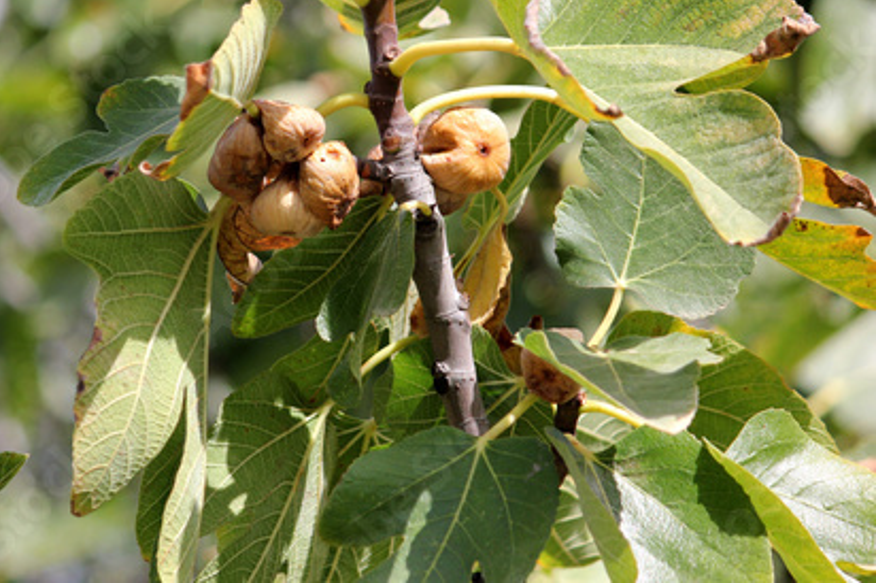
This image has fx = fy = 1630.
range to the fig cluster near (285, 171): 21.9 inches.
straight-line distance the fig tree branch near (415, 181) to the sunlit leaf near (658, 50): 3.6 inches.
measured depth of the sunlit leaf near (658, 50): 21.2 inches.
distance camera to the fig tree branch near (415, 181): 22.0 inches.
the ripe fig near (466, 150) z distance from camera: 21.9 inches.
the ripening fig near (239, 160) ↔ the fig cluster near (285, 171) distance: 0.7 inches.
